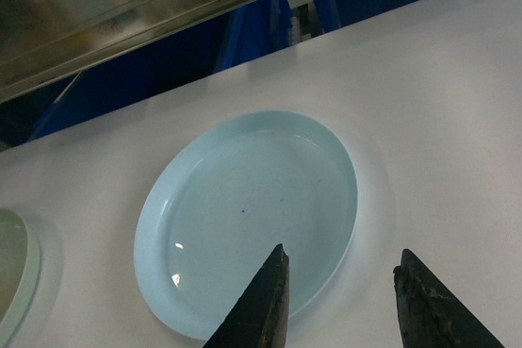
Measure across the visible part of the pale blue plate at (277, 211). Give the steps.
Real size ≈ 18.1 cm
Endpoints: (133, 254), (356, 188)
Size in the image = √((356 − 133)² + (254 − 188)²) = 233 px
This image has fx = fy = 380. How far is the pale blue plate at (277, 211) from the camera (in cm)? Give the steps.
Depth = focal length × real size / size in the image = 380 × 18.1 / 233 = 29.5 cm
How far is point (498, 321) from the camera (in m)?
0.208
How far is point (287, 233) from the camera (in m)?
0.281
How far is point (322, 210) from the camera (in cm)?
27.9
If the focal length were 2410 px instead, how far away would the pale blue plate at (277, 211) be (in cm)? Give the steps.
Depth = focal length × real size / size in the image = 2410 × 18.1 / 233 = 187.2 cm
